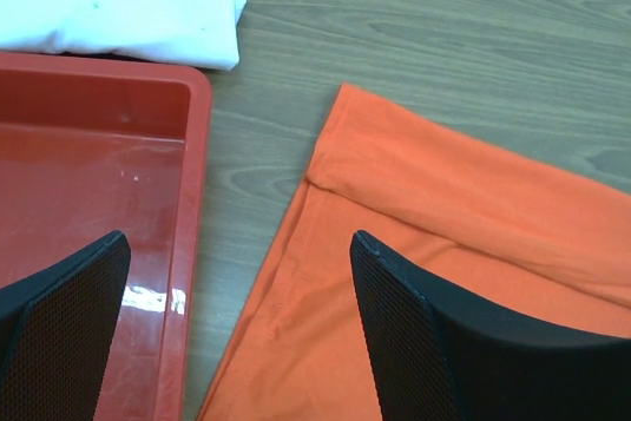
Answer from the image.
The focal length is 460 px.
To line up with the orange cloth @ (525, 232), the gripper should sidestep right.
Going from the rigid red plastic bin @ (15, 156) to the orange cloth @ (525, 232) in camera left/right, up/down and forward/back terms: 39 centimetres right, 6 centimetres down and 1 centimetre forward.
